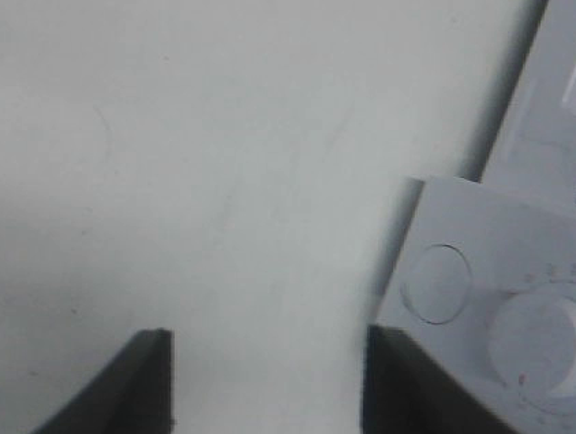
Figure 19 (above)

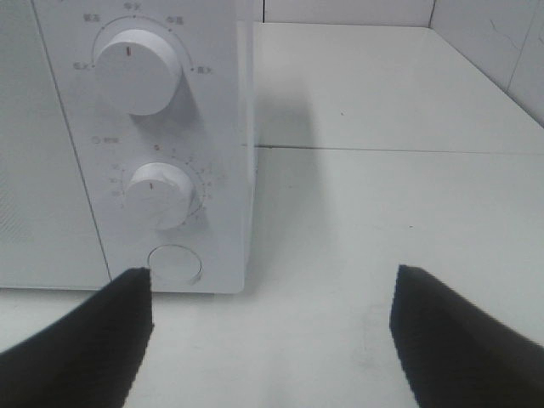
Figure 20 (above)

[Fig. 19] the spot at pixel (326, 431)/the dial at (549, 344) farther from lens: The spot at pixel (326, 431)
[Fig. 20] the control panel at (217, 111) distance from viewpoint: 22.5 centimetres
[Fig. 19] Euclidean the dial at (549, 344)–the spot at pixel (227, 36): 16.7 centimetres
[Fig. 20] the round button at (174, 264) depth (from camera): 28.9 centimetres
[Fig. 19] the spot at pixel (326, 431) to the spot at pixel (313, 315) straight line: 7.1 centimetres
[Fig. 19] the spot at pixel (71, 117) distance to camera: 25.0 centimetres
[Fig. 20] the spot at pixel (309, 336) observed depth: 29.7 centimetres
